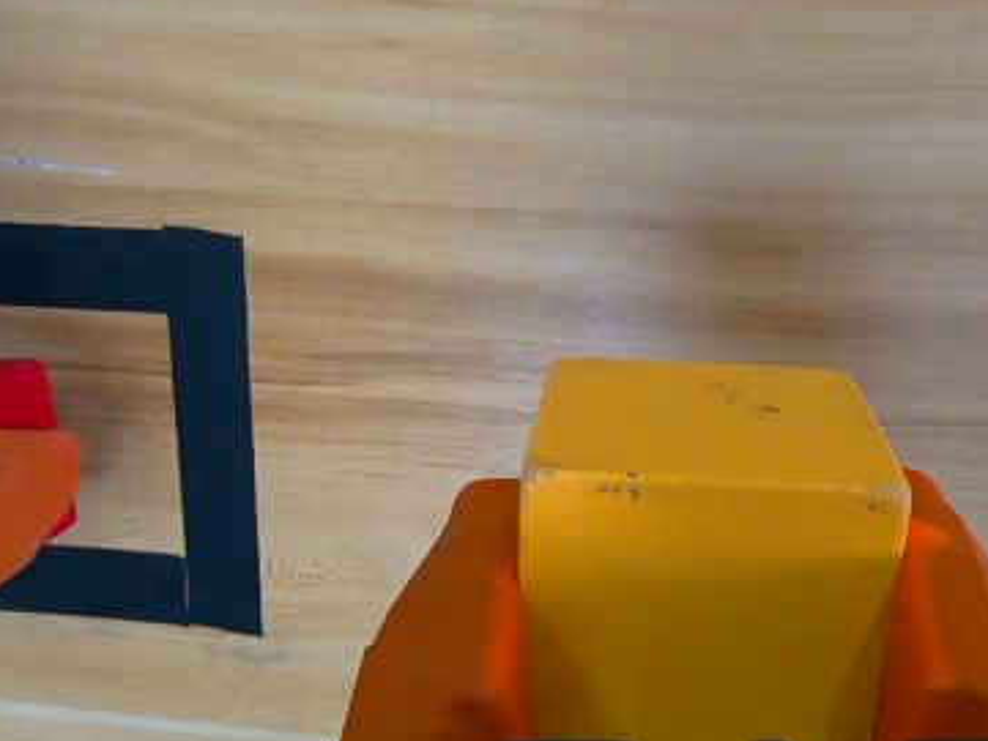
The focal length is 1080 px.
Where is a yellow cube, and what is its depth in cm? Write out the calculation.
Location: (712, 507)
Endpoints: (522, 560), (893, 577)
Apparent span = sqrt((893 - 522)**2 + (577 - 560)**2) = 371 px
Real span ~ 4.1 cm
Depth = focal length * real span / apparent span = 1080 * 4.1 / 371 = 11.9 cm
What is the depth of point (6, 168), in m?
0.249
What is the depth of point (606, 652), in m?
0.121
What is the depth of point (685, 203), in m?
0.234
